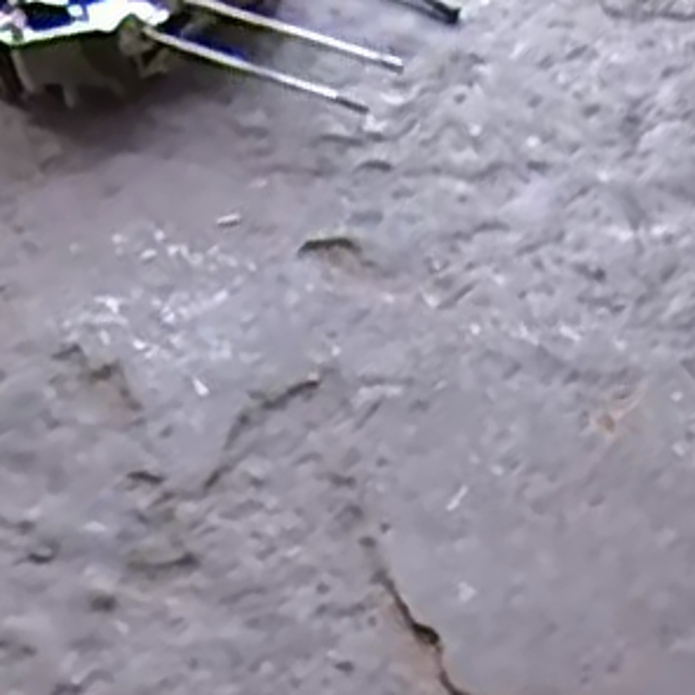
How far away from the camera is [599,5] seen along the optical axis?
1034mm

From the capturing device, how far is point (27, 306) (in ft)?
2.831

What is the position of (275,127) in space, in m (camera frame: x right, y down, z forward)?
(-0.050, -0.154, 0.963)

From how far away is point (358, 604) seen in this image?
709mm

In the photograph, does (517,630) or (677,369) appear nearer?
(517,630)

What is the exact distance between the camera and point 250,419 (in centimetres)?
79.6

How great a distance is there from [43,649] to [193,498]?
0.377 feet

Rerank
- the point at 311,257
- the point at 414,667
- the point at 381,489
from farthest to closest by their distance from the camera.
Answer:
the point at 311,257 → the point at 381,489 → the point at 414,667

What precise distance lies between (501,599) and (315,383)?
7.21 inches

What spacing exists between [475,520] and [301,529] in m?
0.095

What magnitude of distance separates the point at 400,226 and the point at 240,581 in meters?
0.277

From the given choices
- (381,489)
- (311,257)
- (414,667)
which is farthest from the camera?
(311,257)

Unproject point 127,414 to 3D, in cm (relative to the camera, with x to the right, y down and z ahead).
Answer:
(-12.7, 3.9, 80.1)

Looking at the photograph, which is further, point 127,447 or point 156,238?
point 156,238

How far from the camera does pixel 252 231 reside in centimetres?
89.1

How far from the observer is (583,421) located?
2.546ft

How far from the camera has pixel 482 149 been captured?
0.943 metres

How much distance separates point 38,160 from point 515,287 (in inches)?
13.78

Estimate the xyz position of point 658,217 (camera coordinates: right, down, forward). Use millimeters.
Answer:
(205, -86, 885)

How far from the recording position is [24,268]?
88.5 centimetres

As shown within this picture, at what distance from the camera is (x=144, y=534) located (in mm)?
750

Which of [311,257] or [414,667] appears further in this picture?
[311,257]

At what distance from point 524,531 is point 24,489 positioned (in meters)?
0.281
